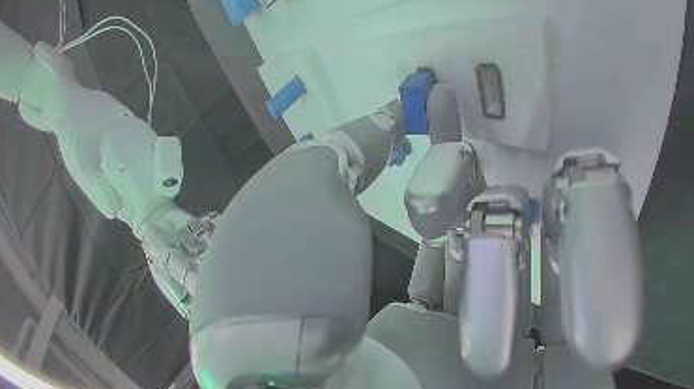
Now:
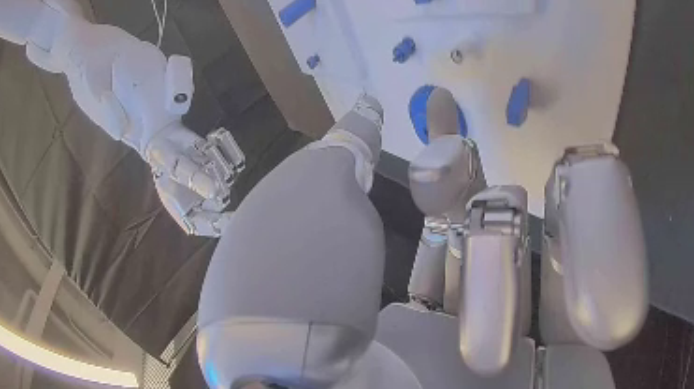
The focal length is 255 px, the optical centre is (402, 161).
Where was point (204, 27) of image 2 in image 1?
[201, 72]
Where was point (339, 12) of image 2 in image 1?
[330, 102]
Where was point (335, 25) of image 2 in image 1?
[327, 115]
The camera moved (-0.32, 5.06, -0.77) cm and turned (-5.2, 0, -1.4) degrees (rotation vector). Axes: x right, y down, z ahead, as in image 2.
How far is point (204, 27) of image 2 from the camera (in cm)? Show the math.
Same point in image 1: (201, 72)
Lens distortion: too large to triangulate
Estimated depth ≈ 74.7 cm
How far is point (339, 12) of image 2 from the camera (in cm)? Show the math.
Same point in image 1: (330, 102)
Lens distortion: too large to triangulate
Estimated depth ≈ 22.5 cm
